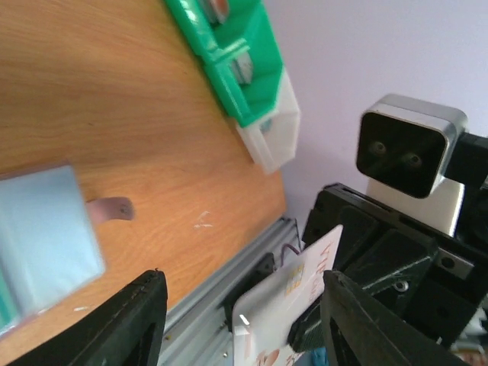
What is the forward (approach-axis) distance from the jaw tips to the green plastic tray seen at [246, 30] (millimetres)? Around 412 mm.
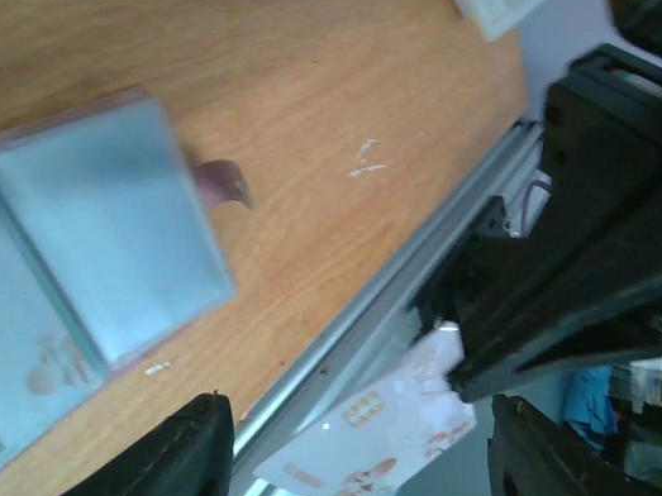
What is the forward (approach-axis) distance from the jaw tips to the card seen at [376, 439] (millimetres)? Around 26 mm.
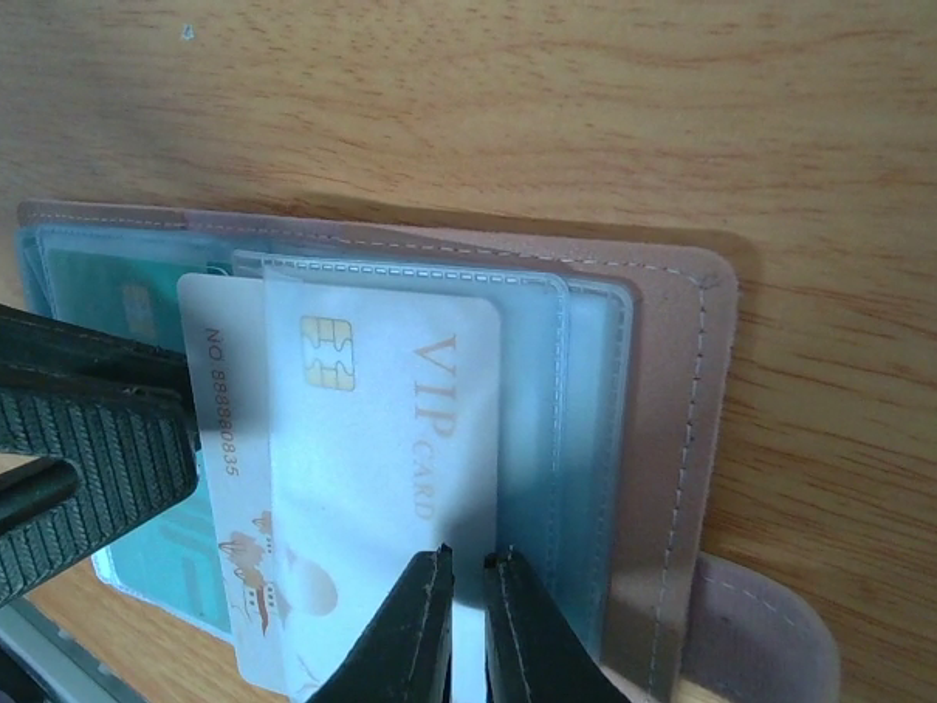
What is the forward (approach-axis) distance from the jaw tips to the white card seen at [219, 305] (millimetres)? Around 20 mm.
